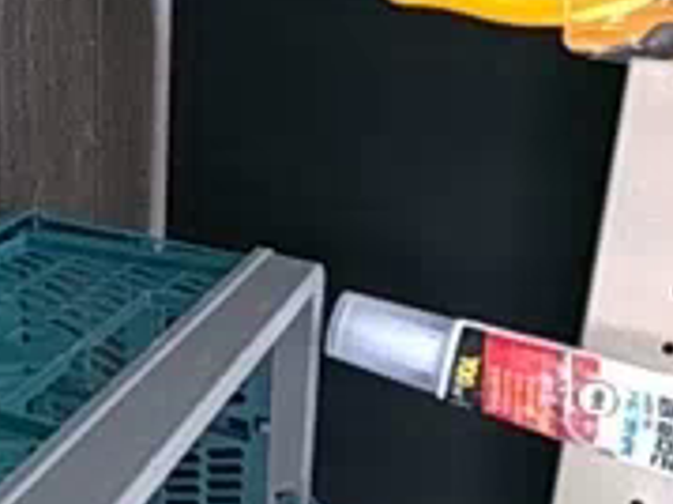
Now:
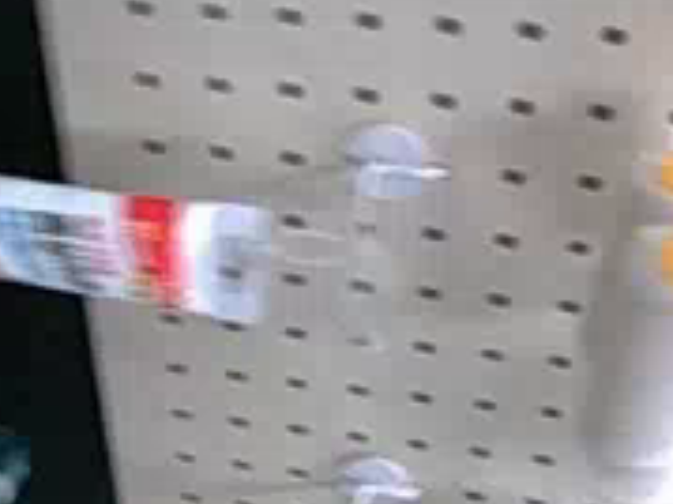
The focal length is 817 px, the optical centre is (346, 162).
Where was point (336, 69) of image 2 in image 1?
out of view
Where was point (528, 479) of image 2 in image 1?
out of view
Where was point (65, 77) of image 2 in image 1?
[604, 278]
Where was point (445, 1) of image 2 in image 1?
out of view
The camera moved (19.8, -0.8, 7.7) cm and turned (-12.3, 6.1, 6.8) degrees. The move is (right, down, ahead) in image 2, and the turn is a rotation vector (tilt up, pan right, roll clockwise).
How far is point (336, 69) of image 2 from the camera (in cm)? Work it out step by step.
Same point in image 1: out of view, so can't triangulate
Depth ≈ 31.2 cm
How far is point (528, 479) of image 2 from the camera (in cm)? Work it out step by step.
Same point in image 1: out of view, so can't triangulate
Depth ≈ 38.4 cm
